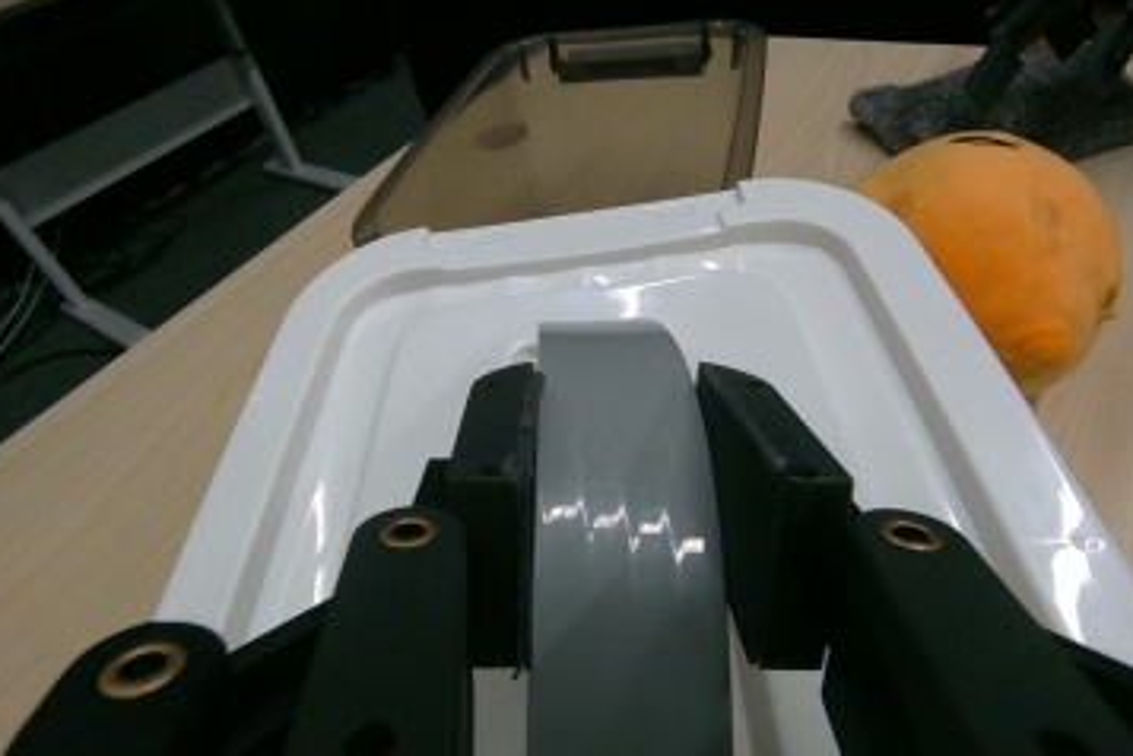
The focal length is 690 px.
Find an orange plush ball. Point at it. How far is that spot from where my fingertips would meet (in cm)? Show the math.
Where the fingertips would meet: at (614, 420), depth ~ 11.4 cm
Orange plush ball: at (1010, 233), depth ~ 26.9 cm
Ahead = object depth - fingertip depth = 26.9 - 11.4 = 15.5 cm
Right of the fingertips ~ 16.9 cm
Down from the fingertips ~ -6.3 cm
Straight-line distance = sqrt(ahead**2 + right**2 + down**2) = sqrt(15.5**2 + 16.9**2 + (-6.3)**2) = 23.8 cm
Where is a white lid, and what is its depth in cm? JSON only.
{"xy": [836, 312], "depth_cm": 17.5}
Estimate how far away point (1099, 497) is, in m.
0.289
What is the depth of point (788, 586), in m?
0.077
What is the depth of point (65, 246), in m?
2.032
